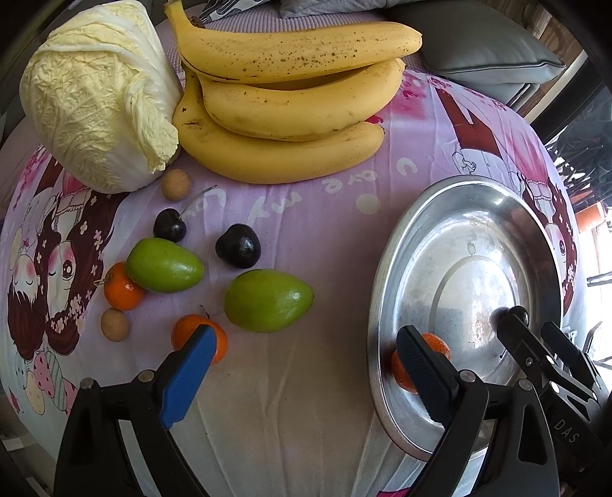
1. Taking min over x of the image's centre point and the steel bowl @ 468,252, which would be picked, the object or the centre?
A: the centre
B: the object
A
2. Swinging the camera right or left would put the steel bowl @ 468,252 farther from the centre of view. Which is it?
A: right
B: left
B
